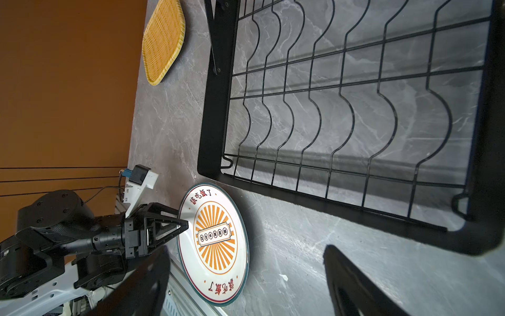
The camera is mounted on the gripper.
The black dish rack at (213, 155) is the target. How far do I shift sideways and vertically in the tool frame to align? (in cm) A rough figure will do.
The alignment correction needed for the black dish rack at (213, 155) in the tool frame is 5 cm to the left and 5 cm down.
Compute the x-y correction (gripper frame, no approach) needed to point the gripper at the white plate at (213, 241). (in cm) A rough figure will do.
The sideways and vertical offset from the gripper's axis to the white plate at (213, 241) is 6 cm to the left and 21 cm down.
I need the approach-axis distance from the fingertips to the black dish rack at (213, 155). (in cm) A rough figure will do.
It's 20 cm.
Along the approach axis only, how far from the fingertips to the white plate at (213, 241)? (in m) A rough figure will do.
Approx. 0.17 m.
